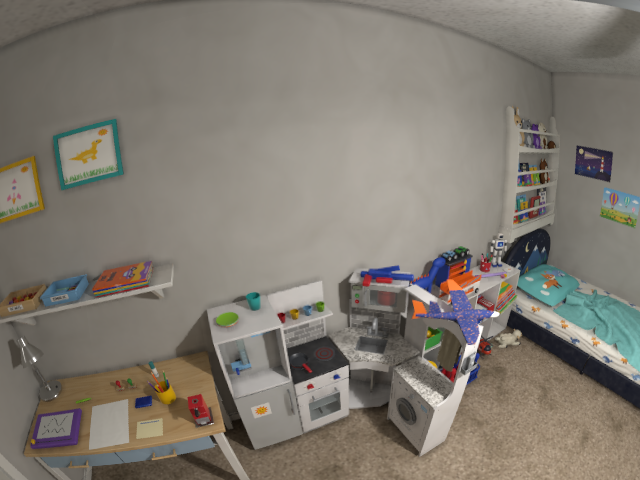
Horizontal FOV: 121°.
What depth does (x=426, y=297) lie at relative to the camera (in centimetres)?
141.5

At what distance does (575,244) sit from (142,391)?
386.8 cm

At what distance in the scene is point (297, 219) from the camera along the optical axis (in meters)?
1.526

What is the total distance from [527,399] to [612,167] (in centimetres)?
225.9

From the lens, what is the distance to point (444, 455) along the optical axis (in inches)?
53.65

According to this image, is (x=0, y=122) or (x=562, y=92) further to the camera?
(x=562, y=92)

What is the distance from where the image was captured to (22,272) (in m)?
0.970

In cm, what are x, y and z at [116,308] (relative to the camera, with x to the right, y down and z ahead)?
(-101.9, 34.3, 124.8)

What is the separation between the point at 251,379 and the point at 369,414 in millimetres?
870

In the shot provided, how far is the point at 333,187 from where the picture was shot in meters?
1.556

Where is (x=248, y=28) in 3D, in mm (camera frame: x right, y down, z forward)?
(-329, -973, 1126)

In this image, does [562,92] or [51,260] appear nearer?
[51,260]

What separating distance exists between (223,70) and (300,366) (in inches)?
60.09

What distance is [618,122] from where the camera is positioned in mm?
1659

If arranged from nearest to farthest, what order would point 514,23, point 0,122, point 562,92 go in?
point 0,122 → point 514,23 → point 562,92

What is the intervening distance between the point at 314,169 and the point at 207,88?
0.653 m

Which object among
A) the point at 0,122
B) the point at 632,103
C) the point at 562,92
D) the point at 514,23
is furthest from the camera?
the point at 562,92

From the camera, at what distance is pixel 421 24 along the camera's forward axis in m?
1.459

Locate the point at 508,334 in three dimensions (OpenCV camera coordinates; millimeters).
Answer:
(1624, 814, 2165)

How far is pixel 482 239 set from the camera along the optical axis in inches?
88.78

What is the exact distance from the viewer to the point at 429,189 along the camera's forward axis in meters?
1.840

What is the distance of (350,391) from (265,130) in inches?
68.44

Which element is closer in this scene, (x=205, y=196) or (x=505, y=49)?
(x=205, y=196)
